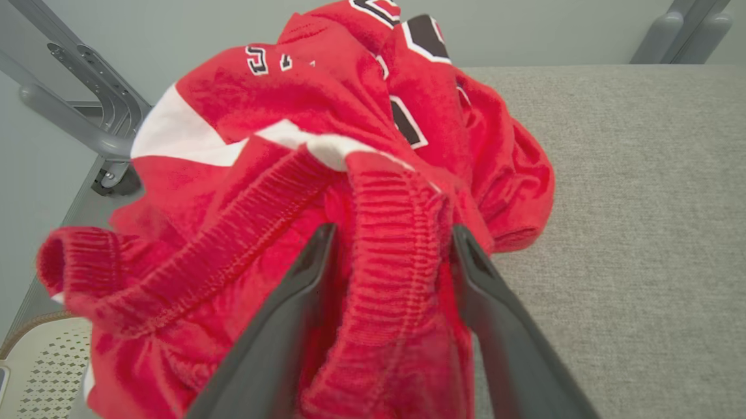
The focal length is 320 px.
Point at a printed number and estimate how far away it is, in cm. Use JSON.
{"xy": [405, 121], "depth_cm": 12.7}
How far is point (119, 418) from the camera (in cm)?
11.4
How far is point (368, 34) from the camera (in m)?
0.154
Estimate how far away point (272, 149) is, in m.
0.123
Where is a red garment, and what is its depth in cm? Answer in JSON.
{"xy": [251, 170], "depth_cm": 12.3}
